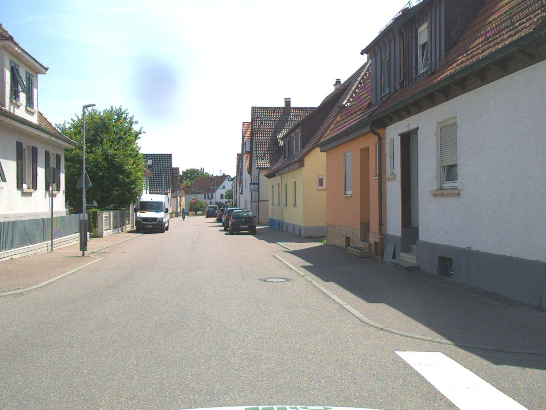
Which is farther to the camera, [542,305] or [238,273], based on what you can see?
[238,273]

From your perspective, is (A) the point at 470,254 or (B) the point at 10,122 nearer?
(A) the point at 470,254

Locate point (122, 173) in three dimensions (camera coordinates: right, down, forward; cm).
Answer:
(-1050, -209, 3814)

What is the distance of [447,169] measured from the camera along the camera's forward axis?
38.9 feet

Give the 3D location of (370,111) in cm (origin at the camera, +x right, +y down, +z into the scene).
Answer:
(294, -270, 1673)

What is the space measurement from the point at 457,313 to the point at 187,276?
632 cm

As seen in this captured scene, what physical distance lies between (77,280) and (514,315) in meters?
8.88

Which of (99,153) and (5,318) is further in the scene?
(99,153)

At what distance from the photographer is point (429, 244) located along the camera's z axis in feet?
40.3

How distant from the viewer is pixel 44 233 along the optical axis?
796 inches

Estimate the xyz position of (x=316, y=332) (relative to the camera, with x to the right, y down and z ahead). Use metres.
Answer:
(0.54, 1.51, 6.92)

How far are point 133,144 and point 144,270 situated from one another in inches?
1036

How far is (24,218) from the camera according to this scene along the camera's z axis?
20.7 m

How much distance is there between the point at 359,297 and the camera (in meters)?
9.53

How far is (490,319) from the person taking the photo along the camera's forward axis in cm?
754

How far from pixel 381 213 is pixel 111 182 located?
2499cm

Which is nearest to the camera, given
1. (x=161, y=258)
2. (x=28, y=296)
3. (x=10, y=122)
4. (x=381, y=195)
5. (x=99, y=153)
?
(x=28, y=296)

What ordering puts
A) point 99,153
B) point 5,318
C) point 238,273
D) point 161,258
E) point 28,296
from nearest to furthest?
point 5,318 < point 28,296 < point 238,273 < point 161,258 < point 99,153

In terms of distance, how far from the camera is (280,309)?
842 cm

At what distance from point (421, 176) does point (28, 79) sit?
54.8ft

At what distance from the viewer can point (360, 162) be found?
17.6 m

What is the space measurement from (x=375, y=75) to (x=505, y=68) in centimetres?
886

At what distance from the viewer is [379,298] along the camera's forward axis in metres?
9.37
